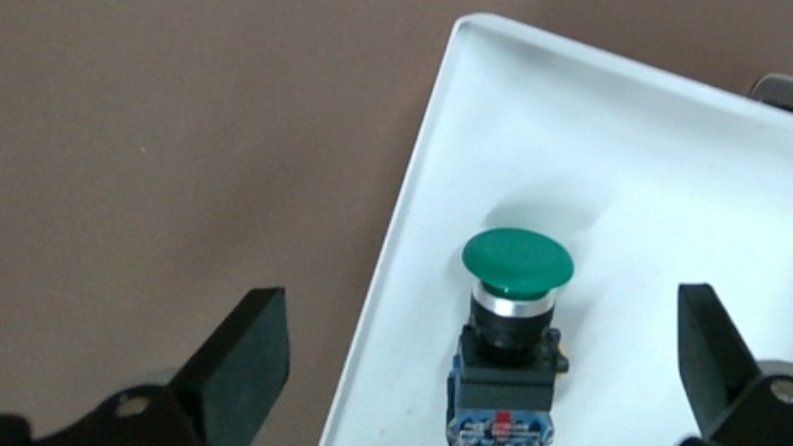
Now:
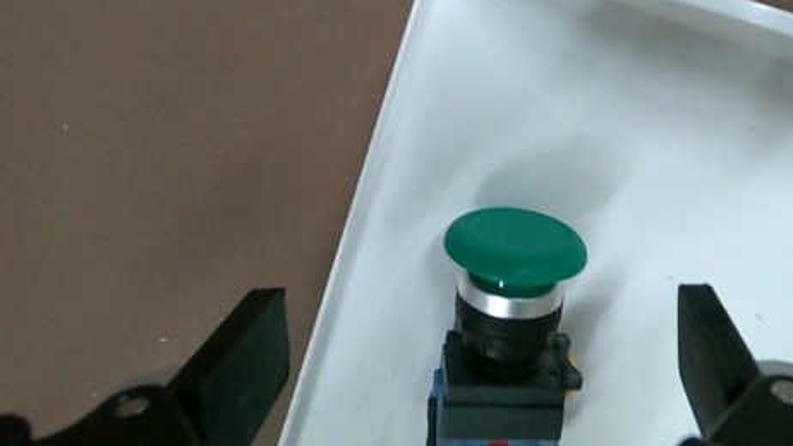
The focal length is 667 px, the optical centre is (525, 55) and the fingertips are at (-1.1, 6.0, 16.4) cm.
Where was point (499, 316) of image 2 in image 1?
[504, 315]
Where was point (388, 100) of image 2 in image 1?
[419, 144]
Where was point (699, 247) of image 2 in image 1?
[666, 261]
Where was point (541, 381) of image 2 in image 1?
[537, 365]
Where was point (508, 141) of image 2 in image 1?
[514, 176]
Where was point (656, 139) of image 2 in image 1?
[633, 176]
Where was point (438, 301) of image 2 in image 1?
[456, 302]
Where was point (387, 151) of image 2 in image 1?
[416, 183]
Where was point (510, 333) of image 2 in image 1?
[513, 328]
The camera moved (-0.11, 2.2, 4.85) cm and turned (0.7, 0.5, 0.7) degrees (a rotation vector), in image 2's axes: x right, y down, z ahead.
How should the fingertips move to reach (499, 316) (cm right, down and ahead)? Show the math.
Match in image 1: (504, 315)
Lens distortion: small
With the camera's turn undone = (504, 315) rotated by (-0.7, -0.5, -0.7) degrees = (501, 325)
Disparity in y = 325 − 316 = 9 px, too small to triangulate
Depth ≈ 16.6 cm
Right of the camera = (x − centre x) × depth / focal length = (499 − 525) × 16.6 / 667 = -0.6 cm
Down from the camera = (y − centre y) × depth / focal length = (316 − 55) × 16.6 / 667 = 6.5 cm
Offset = (right, down, depth) − fingertips = (-0.6, 6.5, 16.6) − (-1.1, 6.0, 16.4) = (0.5, 0.5, 0.2) cm
Between the fingers? yes
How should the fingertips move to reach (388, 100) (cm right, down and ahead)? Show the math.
Match in image 1: (419, 144)
Lens distortion: small
With the camera's turn undone = (419, 144) rotated by (-0.7, -0.5, -0.7) degrees = (414, 154)
Disparity in y = 154 − 100 = 54 px
Pixels from centre = 154 − 55 = 99 px
Depth = (focal length × move down − pixels from centre × move ahead) / disparity = (667 × 2.2 − 99 × 4.85) / 54 = (1467.4 − 480.15) / 54 = 987.25 / 54 = 18.3 cm
Right of the camera = (x − centre x) × depth / focal length = (388 − 525) × 18.3 / 667 = -3.8 cm
Down from the camera = (y − centre y) × depth / focal length = (100 − 55) × 18.3 / 667 = 1.2 cm
Offset = (right, down, depth) − fingertips = (-3.8, 1.2, 18.3) − (-1.1, 6.0, 16.4) = (-2.7, -4.8, 1.9) cm
Between the fingers? no
